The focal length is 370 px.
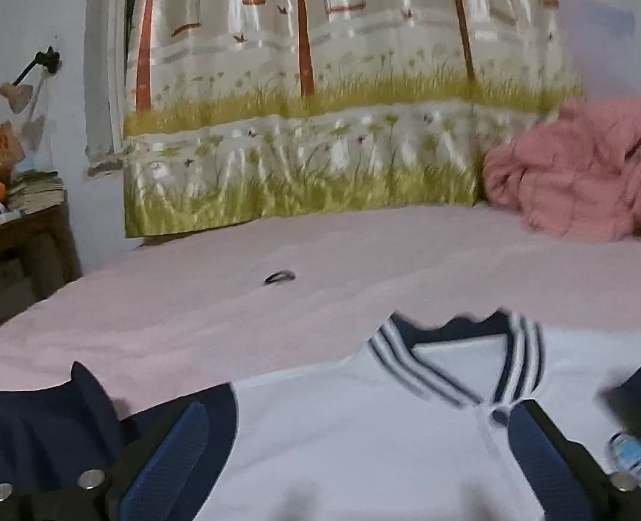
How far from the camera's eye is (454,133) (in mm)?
990

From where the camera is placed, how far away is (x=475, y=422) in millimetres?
249

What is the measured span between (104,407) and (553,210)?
0.958 metres

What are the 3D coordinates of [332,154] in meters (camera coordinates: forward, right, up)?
(1.119, 0.033, 0.331)

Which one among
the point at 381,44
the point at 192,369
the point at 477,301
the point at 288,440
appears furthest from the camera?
the point at 381,44

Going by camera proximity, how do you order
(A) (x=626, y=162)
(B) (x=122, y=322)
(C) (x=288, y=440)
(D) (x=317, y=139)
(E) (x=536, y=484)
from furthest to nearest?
(D) (x=317, y=139) > (A) (x=626, y=162) > (B) (x=122, y=322) > (C) (x=288, y=440) > (E) (x=536, y=484)

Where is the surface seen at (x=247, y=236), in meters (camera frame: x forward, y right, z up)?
(0.992, -0.198, 0.067)

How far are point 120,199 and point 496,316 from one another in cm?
134.3

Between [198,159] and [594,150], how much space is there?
1.125m

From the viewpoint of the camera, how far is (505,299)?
0.451 metres

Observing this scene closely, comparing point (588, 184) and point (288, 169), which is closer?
point (588, 184)

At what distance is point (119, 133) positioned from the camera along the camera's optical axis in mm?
1338

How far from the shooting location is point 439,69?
93.4 centimetres

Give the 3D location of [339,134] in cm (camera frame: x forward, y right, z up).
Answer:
(109.9, 5.3, 38.9)

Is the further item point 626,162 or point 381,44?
point 381,44

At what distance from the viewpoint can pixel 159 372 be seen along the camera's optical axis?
1.247ft

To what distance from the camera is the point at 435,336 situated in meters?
0.375

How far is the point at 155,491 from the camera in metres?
0.064

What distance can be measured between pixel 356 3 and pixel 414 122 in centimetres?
43.3

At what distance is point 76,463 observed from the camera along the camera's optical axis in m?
0.224

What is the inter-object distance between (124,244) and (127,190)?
1.019ft

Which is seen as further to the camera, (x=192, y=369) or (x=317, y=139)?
(x=317, y=139)

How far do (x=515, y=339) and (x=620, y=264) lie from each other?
400 millimetres
